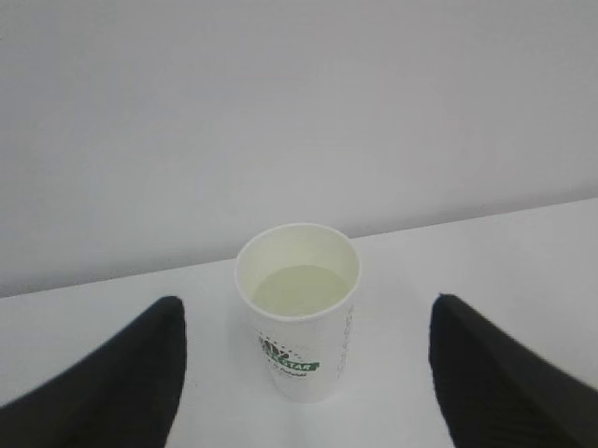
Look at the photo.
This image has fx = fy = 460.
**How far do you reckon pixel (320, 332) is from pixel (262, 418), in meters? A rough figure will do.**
approximately 0.11 m

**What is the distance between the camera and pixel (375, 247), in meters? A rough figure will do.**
approximately 0.47 m

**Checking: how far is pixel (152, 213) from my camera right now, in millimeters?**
approximately 447 mm

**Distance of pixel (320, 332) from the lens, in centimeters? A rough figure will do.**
approximately 28 cm

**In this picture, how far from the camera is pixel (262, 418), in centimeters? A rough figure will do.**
approximately 34 cm

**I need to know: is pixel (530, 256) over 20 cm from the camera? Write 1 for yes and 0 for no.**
1

